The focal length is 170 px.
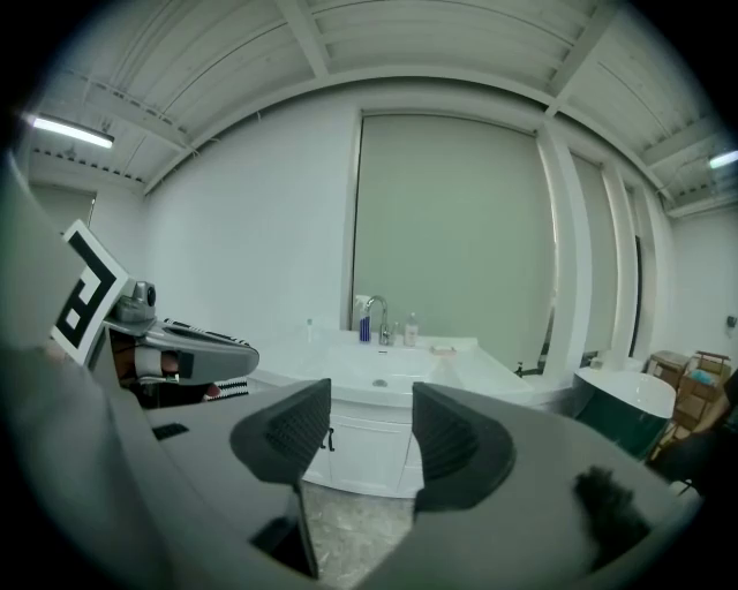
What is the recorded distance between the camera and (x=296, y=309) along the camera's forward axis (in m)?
1.008

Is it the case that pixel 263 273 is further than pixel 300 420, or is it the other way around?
pixel 263 273

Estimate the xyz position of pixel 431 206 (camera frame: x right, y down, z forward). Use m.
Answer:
(0.406, -0.593, 1.037)

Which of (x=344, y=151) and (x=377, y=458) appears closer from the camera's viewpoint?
(x=377, y=458)

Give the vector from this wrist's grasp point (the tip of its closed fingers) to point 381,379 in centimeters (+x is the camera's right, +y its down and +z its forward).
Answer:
(5.9, 34.4, 67.6)

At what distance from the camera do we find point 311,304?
991 millimetres

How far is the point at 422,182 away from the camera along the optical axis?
1.034m

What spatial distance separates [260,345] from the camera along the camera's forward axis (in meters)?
1.075

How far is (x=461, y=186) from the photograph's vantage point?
39.45 inches

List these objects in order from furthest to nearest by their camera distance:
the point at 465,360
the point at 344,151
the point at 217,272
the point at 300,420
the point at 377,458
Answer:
the point at 217,272
the point at 344,151
the point at 465,360
the point at 377,458
the point at 300,420

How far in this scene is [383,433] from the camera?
0.493 metres

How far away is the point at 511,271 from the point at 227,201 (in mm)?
2236

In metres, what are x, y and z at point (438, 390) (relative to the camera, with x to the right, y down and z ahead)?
(0.042, 0.057, 0.094)

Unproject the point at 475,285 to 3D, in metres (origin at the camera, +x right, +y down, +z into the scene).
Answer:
(0.687, -0.075, 1.032)

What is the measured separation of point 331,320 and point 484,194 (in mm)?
1337

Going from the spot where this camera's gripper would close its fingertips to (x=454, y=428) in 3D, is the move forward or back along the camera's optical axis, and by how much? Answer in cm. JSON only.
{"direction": "back", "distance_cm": 4.4}

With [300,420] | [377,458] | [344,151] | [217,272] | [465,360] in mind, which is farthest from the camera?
[217,272]

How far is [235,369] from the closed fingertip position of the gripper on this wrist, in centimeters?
11.6

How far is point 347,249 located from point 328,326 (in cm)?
47.8

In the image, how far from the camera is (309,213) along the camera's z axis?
0.977m

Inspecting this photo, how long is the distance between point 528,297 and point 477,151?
3.791 ft

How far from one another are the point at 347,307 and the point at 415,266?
1.649 ft

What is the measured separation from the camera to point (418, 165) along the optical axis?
40.52 inches

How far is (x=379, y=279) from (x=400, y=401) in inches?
30.53

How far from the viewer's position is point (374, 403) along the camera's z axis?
0.452m

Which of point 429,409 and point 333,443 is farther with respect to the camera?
point 333,443

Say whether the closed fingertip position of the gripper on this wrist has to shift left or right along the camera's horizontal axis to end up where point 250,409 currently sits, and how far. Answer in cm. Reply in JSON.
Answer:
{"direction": "left", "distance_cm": 4.4}
